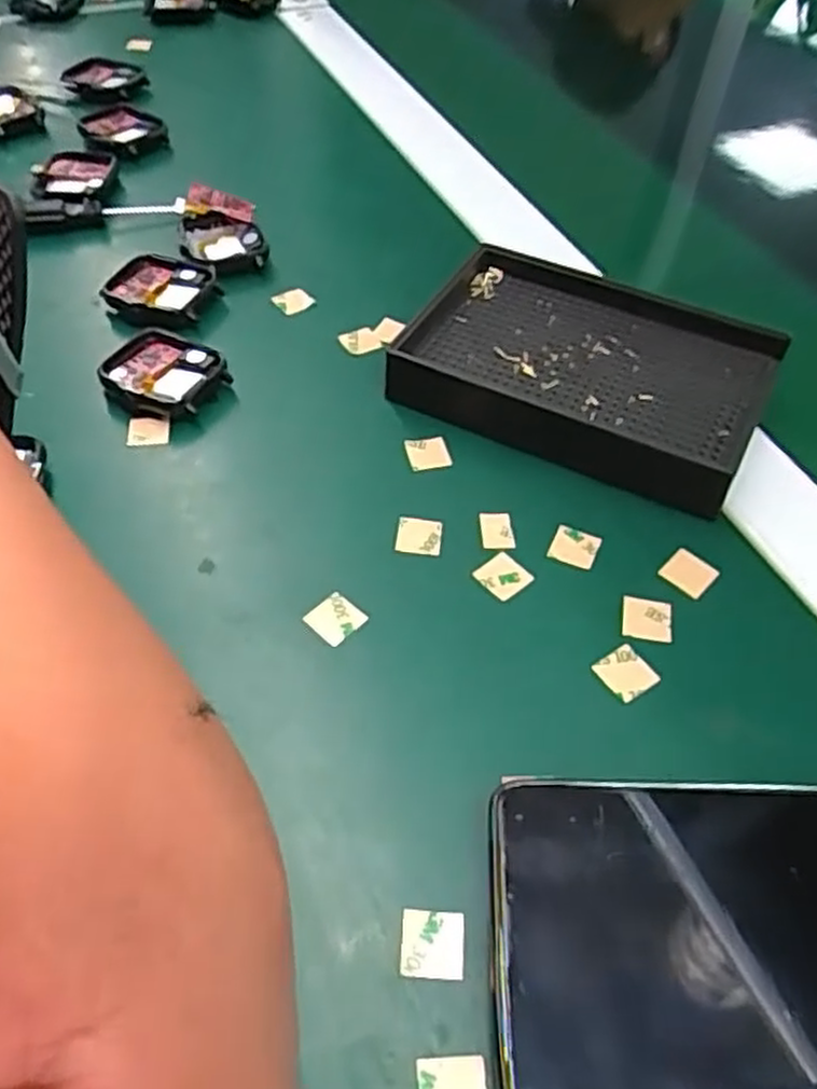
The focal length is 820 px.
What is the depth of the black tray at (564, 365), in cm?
32.6
